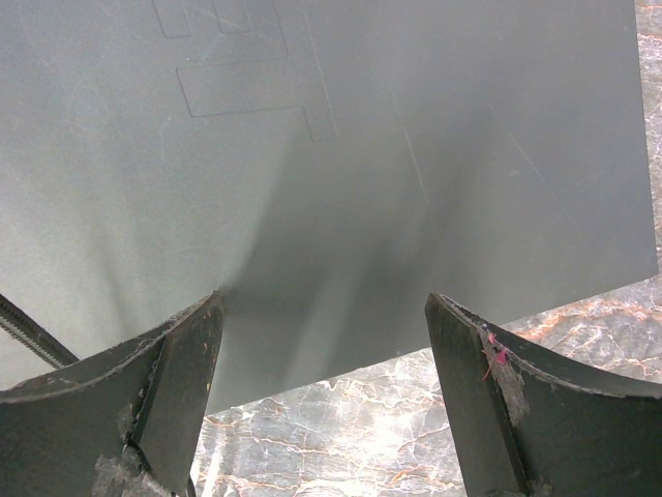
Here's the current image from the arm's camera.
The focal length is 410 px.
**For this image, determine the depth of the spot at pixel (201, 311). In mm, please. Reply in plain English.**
Along the camera's viewing axis, the spot at pixel (201, 311) is 128 millimeters out.

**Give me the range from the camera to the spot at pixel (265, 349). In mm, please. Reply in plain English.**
Along the camera's viewing axis, the spot at pixel (265, 349) is 161 millimeters out.

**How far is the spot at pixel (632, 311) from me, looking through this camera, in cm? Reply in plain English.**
The distance between the lens and the spot at pixel (632, 311) is 22.4 centimeters.

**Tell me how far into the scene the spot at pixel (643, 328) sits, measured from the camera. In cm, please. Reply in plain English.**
The spot at pixel (643, 328) has a depth from the camera of 22.7 centimeters.

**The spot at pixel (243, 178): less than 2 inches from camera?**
nope

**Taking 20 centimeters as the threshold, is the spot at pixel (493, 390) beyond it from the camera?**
nope

